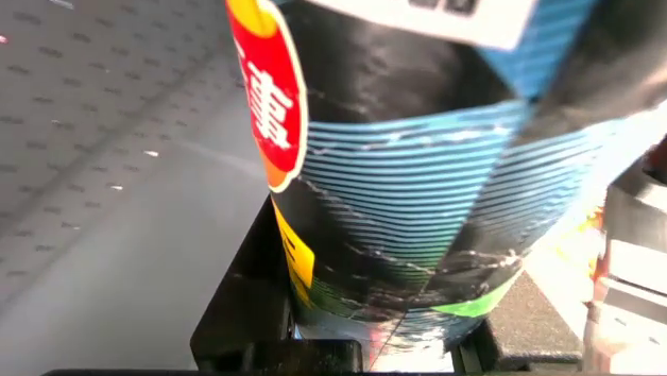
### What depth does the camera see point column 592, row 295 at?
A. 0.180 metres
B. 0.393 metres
B

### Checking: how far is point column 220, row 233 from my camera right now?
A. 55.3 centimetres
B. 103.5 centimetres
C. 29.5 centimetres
C

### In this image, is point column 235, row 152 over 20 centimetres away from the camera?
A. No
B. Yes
B

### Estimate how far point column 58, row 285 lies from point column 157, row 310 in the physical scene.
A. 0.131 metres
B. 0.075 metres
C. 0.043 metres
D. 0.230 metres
B

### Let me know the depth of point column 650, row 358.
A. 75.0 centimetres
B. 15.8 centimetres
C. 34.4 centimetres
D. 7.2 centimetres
C

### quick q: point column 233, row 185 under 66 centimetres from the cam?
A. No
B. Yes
B

